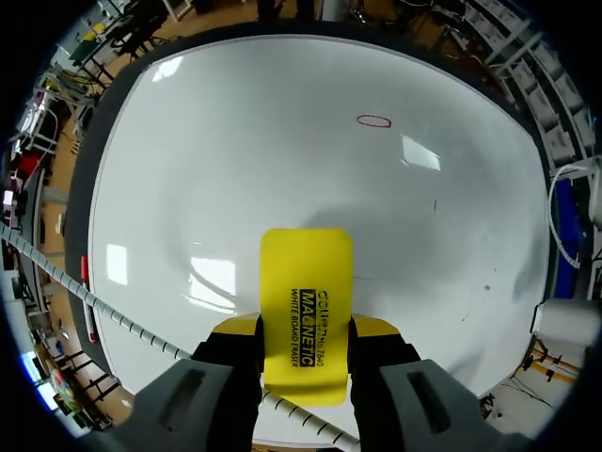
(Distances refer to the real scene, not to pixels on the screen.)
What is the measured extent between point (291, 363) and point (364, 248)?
0.11 meters

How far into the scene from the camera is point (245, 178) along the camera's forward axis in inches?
6.62

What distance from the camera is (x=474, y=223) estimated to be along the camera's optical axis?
6.74 inches

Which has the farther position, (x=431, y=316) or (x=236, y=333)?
(x=431, y=316)

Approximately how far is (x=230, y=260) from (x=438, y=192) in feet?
0.71

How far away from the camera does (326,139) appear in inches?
6.76

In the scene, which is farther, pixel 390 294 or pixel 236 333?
pixel 390 294

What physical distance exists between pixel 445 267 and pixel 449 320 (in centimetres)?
6.6

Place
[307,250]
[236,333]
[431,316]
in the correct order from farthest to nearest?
[431,316] → [307,250] → [236,333]

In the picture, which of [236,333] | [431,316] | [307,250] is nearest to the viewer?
[236,333]

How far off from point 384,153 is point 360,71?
121 millimetres

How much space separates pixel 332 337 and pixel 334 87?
229mm

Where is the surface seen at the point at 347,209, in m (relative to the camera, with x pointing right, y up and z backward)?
(0.036, 0.018, -0.169)

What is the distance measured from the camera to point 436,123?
0.18 metres

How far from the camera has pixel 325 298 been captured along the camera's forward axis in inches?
3.61

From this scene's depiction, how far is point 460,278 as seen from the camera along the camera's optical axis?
168 mm

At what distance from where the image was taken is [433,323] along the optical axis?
0.16 metres

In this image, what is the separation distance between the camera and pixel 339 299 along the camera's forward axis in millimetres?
92

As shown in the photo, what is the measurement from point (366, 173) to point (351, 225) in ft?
0.17

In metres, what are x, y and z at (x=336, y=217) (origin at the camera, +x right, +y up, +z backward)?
(0.026, 0.011, -0.168)

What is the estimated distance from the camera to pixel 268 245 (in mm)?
97

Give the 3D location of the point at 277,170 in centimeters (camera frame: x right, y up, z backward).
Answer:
(-2.5, 5.3, -16.9)

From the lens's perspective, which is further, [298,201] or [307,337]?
[298,201]
